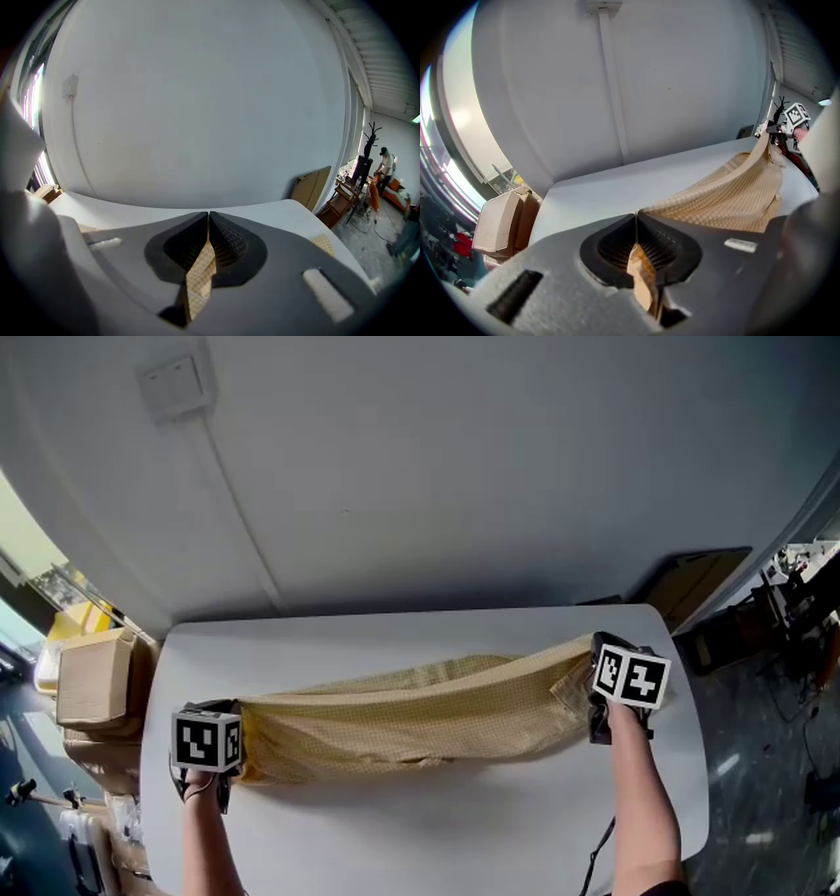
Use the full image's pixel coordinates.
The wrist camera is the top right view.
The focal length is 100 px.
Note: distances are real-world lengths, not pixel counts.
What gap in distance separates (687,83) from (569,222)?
0.534 meters

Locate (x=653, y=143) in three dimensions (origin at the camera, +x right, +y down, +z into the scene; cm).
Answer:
(7.3, -8.4, 34.7)

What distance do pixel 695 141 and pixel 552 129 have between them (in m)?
0.538

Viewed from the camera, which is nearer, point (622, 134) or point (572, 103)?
point (572, 103)

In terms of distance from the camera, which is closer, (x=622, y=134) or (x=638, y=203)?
(x=638, y=203)

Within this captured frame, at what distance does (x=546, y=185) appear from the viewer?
0.283m

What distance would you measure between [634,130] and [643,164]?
0.373 feet

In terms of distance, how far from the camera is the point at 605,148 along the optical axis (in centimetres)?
30.4

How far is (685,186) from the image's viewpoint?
237 millimetres

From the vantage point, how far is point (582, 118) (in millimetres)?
233

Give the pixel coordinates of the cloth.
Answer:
[727,196]

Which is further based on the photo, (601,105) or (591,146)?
(591,146)

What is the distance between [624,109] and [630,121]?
0.131ft

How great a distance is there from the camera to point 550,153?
248 mm

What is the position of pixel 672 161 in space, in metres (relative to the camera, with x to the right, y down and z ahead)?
(0.133, -0.019, 0.322)

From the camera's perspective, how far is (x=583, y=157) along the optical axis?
295 millimetres

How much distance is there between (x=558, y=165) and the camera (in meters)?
0.278

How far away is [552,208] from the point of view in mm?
226
